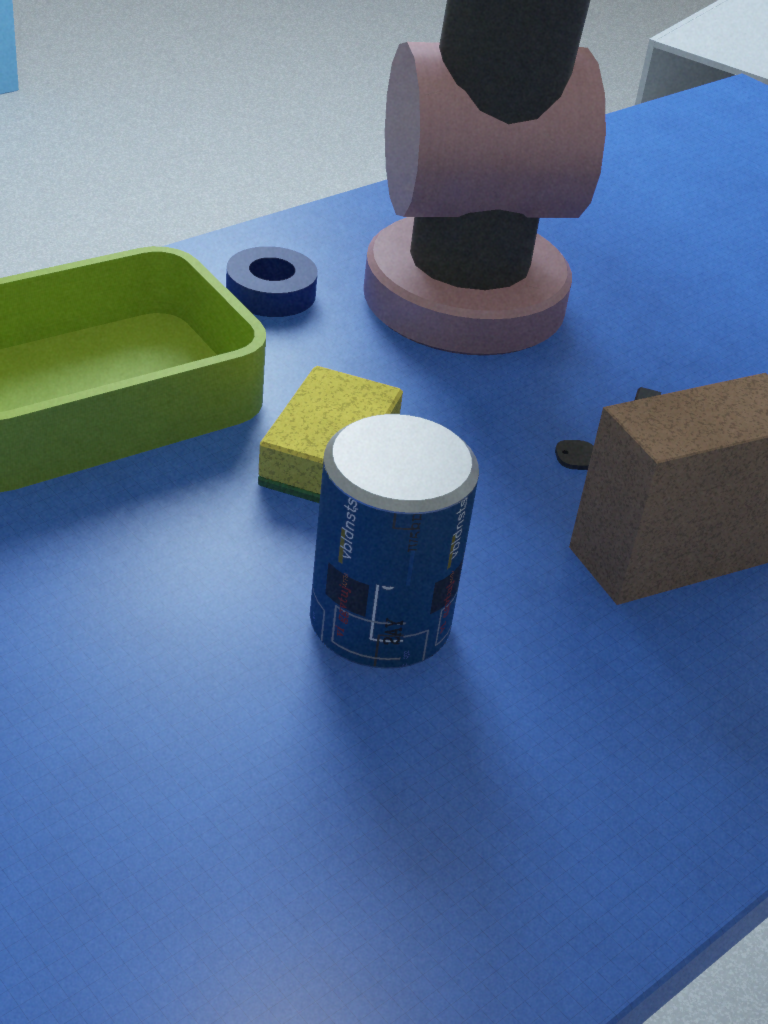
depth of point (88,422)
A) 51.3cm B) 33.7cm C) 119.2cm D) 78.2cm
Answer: D)
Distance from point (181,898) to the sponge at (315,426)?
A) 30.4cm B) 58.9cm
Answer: A)
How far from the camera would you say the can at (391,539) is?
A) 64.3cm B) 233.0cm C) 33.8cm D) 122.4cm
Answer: A)
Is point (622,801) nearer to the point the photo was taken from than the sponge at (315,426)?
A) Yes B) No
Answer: A)
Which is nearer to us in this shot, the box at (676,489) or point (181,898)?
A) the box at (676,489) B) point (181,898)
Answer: B)
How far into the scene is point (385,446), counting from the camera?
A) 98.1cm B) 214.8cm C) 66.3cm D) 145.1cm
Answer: C)
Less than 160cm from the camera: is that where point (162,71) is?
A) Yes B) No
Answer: B)
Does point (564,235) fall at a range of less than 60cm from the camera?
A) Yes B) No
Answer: B)
